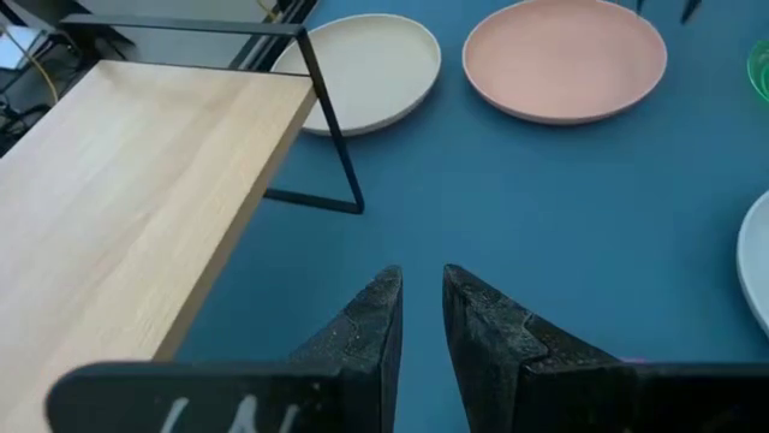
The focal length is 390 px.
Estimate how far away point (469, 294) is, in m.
0.09
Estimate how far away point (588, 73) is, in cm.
40.3
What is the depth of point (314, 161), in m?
0.41
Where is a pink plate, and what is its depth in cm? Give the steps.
Pixel: (565, 58)
Endpoints: (464, 62), (666, 62)
Apparent span = 666 - 464 = 202 px
True span ~ 19.6 cm
Depth = focal length * true span / apparent span = 390 * 19.6 / 202 = 37.8 cm
